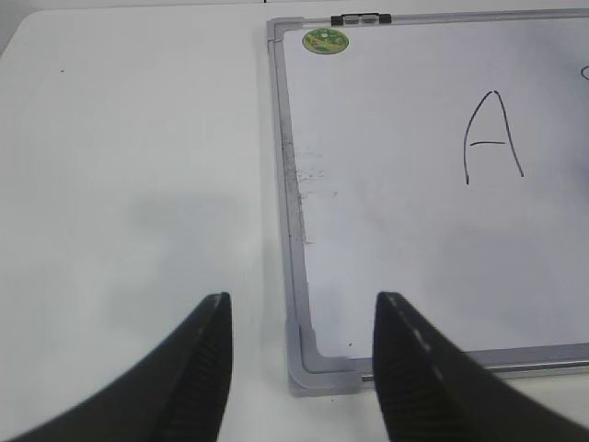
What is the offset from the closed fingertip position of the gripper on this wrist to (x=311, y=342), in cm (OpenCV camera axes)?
(0.9, 6.1, 18.7)

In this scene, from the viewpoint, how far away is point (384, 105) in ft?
1.524

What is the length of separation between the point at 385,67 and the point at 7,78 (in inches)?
16.48

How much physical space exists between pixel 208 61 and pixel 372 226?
0.960ft

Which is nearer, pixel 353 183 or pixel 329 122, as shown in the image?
pixel 353 183

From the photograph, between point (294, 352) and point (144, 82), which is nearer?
point (294, 352)

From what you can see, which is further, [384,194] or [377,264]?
[384,194]

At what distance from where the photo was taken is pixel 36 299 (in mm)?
337

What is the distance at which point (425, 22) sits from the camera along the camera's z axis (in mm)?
561

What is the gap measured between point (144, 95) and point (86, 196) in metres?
0.143

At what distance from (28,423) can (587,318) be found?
14.87 inches

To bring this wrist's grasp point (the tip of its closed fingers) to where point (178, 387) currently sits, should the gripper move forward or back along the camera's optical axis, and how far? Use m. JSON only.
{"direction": "back", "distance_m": 0.045}

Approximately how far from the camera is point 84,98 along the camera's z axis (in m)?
0.485

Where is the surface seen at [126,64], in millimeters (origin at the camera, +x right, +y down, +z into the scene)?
(-192, -162, 522)

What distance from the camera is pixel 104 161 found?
1.400ft

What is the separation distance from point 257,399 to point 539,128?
360 mm

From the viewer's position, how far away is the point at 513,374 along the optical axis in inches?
11.73

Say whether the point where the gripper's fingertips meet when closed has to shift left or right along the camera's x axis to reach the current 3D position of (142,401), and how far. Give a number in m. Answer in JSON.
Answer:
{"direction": "left", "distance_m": 0.026}

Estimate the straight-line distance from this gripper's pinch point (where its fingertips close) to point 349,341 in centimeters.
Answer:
20.2

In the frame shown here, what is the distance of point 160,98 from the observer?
1.590 ft

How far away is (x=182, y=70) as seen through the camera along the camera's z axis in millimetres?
516

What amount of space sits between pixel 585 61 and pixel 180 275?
0.493 m

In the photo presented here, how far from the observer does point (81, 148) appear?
43.7cm

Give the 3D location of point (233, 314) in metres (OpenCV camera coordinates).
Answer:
(-0.045, 0.079, 0.330)

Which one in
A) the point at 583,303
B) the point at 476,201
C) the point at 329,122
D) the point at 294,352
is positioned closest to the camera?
the point at 294,352

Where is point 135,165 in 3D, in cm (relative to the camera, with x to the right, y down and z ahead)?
(-14.8, -3.8, 42.3)

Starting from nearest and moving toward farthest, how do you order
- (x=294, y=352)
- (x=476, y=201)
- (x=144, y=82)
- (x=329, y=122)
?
(x=294, y=352)
(x=476, y=201)
(x=329, y=122)
(x=144, y=82)
